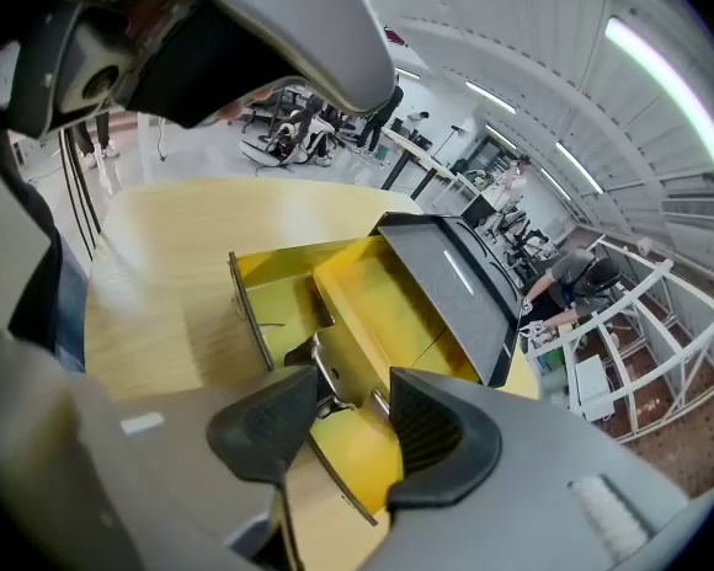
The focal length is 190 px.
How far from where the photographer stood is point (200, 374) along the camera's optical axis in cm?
37.6

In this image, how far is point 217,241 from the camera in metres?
0.59

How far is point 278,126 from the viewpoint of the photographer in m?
4.08

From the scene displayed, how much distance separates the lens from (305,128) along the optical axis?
407.1 cm

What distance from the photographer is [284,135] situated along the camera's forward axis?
4184 millimetres

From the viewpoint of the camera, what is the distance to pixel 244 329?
1.635ft

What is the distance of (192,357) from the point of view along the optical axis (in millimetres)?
387

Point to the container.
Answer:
(355, 326)

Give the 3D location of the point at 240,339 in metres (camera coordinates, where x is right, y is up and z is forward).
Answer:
(-0.335, -0.157, 0.480)

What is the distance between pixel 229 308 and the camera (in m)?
0.51
